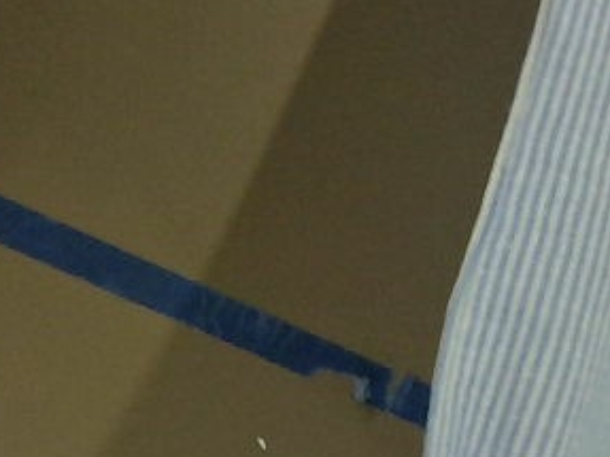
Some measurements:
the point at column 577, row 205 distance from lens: 197 millimeters
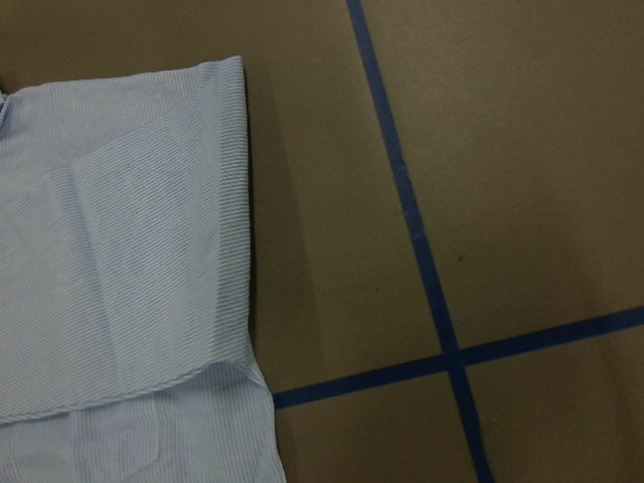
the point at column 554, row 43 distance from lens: 302 millimeters
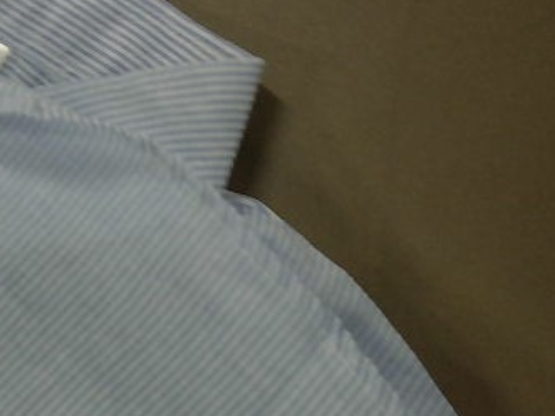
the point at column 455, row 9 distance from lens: 220 millimeters
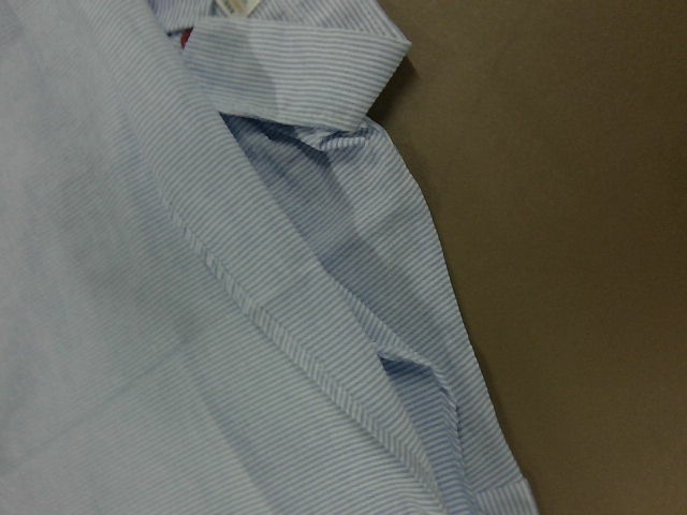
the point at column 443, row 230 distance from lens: 227 millimeters
